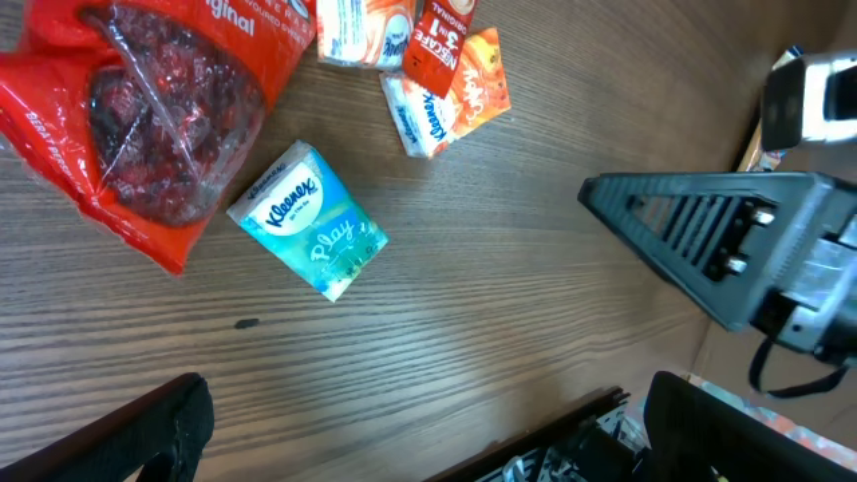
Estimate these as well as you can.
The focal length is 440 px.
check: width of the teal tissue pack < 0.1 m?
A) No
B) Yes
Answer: B
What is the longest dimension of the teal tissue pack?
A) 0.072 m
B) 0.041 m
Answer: A
